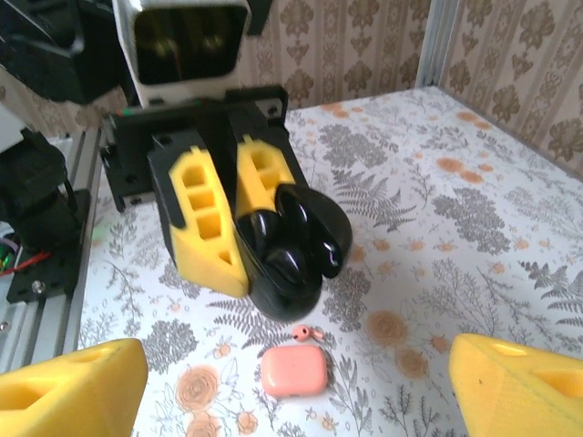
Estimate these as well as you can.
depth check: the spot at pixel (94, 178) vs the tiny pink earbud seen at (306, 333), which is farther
The spot at pixel (94, 178).
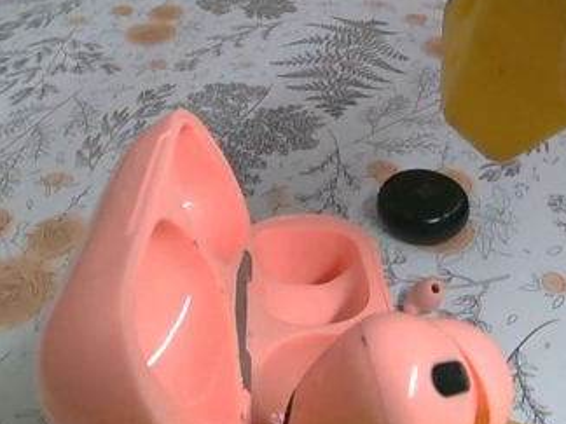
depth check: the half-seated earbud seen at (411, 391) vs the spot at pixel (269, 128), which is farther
The spot at pixel (269, 128).
